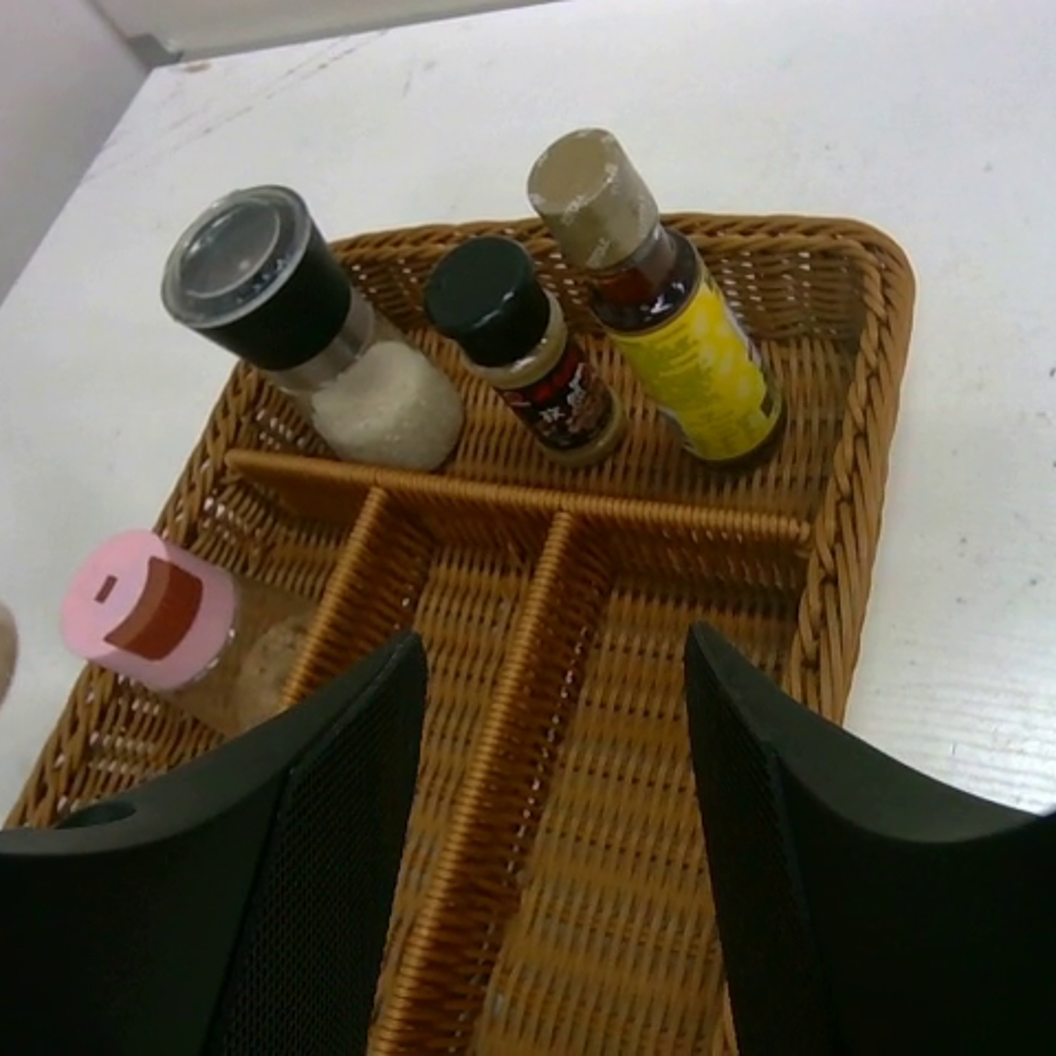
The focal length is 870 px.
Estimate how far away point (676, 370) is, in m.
0.280
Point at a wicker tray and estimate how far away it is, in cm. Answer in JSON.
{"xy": [551, 911], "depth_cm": 29.8}
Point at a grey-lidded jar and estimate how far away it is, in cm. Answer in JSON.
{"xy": [254, 276], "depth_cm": 29.7}
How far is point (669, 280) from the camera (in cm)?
25.5
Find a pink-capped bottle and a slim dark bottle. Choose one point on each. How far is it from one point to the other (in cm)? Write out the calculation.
Pink-capped bottle: at (210, 639), depth ≈ 29.2 cm
Slim dark bottle: at (669, 320), depth ≈ 26.1 cm
Difference in the image plane ≈ 18.3 cm
Depth difference = 29.2 - 26.1 = 3.1 cm
Distance = √(difference in the image plane² + depth difference²) = √(18.3² + 3.1²) = 18.6 cm
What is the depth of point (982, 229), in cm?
36.6
